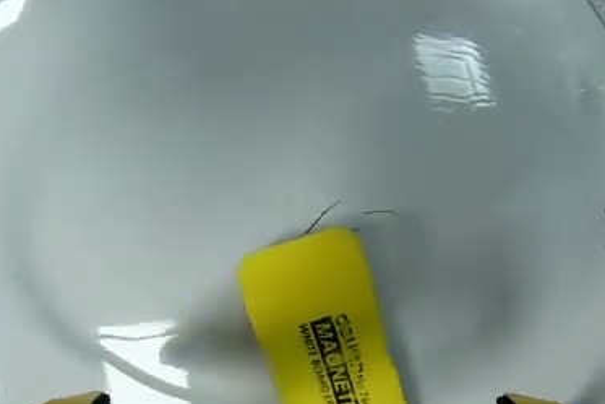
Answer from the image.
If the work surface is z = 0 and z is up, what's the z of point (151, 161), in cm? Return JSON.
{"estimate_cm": 0.0}
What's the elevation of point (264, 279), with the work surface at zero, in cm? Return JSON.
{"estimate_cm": 2.4}
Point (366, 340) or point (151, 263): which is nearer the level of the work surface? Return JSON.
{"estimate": "point (151, 263)"}
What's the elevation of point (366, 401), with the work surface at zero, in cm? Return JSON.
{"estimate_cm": 2.8}
